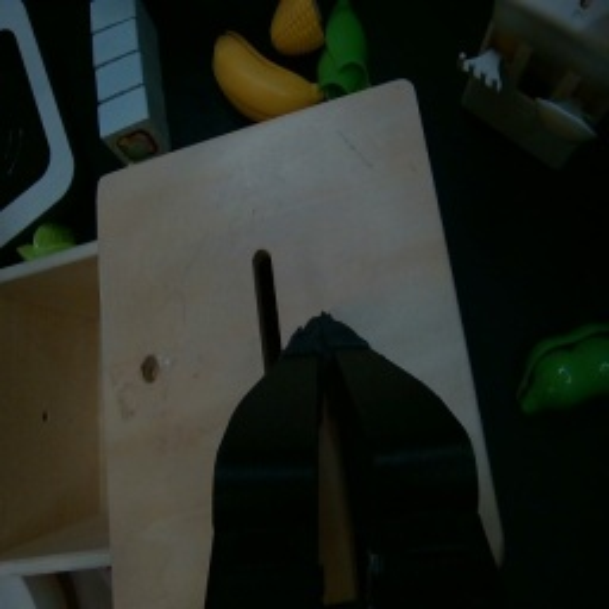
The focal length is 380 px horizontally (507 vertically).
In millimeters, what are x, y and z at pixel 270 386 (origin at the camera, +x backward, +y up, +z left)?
(-98, -17, 10)

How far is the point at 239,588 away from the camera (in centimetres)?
6.4

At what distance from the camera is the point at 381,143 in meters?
0.141

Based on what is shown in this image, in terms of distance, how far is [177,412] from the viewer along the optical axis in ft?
0.446

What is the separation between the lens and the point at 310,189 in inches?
5.59

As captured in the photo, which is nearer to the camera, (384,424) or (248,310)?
(384,424)

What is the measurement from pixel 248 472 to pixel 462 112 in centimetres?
25.8

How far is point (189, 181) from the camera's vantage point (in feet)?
0.488

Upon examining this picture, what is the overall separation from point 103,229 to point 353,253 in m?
0.101

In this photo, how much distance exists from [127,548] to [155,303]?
0.220 ft

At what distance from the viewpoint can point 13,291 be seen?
210mm

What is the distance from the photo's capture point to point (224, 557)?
0.067 meters

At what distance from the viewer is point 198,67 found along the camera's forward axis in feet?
0.939

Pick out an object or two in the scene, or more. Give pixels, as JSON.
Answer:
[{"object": "wooden box", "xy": [262, 286]}, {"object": "yellow squash", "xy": [262, 77]}]

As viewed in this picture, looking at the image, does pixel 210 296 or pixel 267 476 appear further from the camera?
pixel 210 296

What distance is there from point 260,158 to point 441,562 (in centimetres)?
11.9

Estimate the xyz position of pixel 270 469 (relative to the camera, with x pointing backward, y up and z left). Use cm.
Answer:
(-7.1, -2.4, 0.7)

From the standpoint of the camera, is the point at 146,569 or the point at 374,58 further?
the point at 374,58
